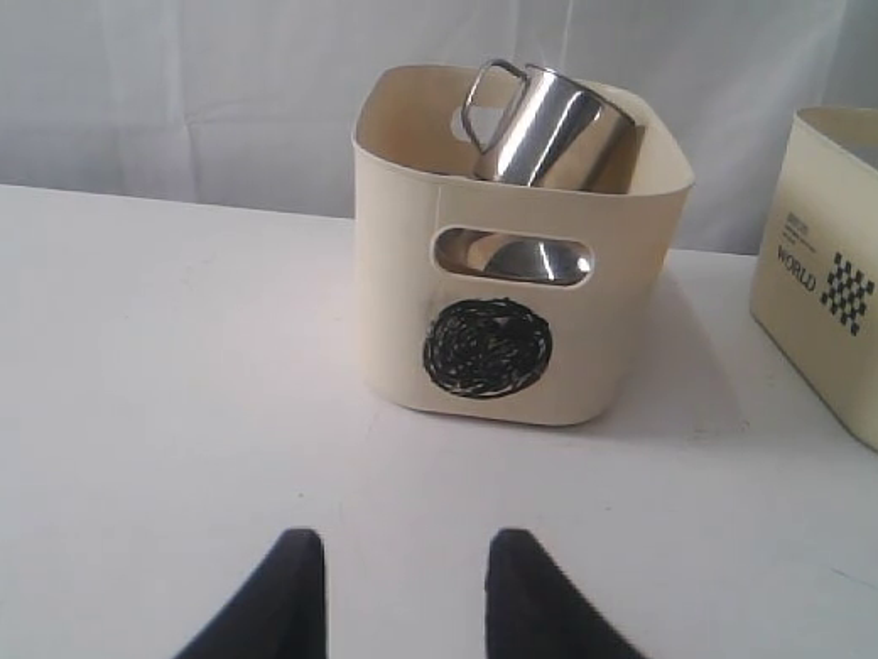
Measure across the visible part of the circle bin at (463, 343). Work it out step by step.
True size ≈ 15.8 cm
Opposite edges: (354, 229), (661, 265)
Size in pixels = √((661 − 354)² + (265 − 229)²) = 309 px
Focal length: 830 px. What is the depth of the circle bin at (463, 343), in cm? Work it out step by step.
Distance = focal length × true size / size in pixels = 830 × 15.8 / 309 = 42.4 cm
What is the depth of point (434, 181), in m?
0.384
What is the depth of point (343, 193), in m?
0.761
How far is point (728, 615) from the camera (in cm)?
36.2
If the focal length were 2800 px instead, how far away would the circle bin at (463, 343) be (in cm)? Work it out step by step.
Distance = focal length × true size / size in pixels = 2800 × 15.8 / 309 = 143.2 cm
